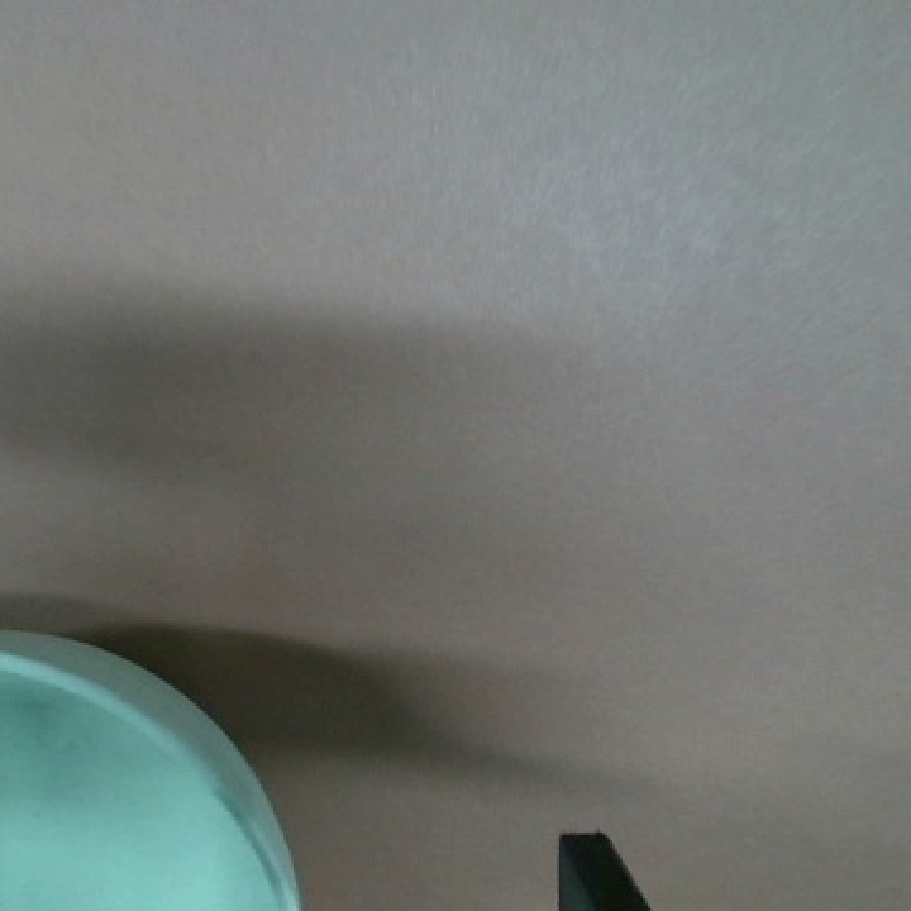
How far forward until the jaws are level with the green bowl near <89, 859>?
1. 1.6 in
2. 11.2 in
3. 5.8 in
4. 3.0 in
4.
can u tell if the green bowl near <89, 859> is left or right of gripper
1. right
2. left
2.
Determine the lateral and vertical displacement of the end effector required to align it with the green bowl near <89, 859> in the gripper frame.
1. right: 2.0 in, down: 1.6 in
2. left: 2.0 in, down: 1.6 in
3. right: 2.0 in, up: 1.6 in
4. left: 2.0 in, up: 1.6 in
2.
